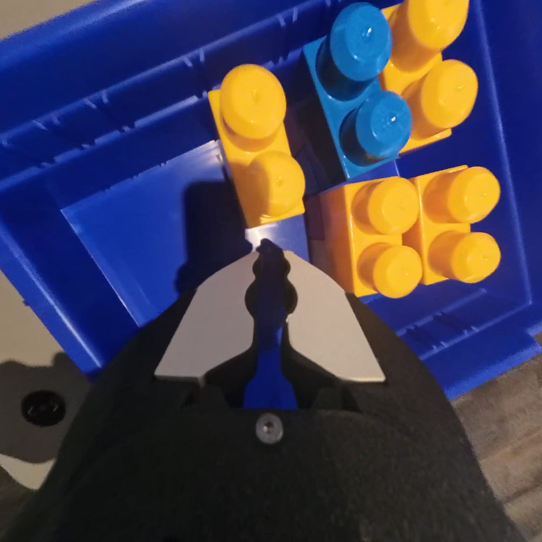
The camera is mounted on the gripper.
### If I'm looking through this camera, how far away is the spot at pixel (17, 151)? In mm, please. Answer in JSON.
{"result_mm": 105}

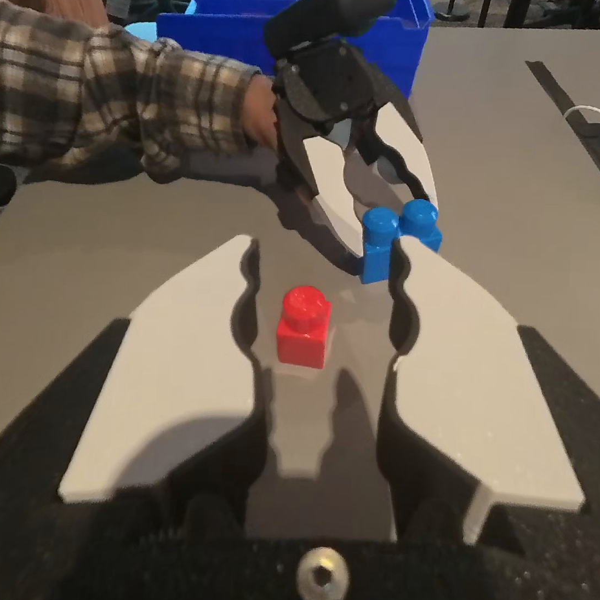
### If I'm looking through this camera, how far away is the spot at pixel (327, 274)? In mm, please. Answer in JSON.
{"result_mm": 359}

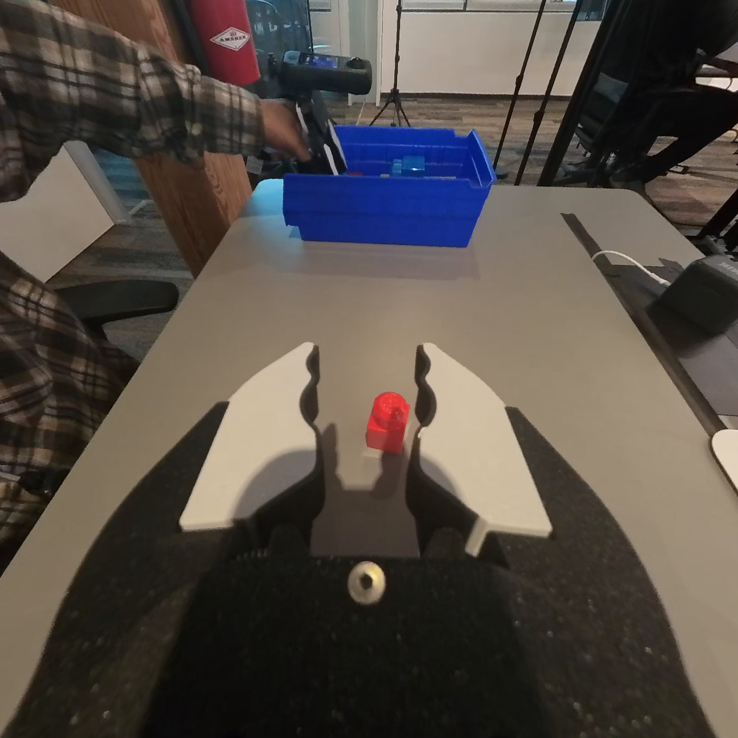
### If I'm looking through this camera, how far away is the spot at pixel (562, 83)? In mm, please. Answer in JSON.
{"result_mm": 3860}

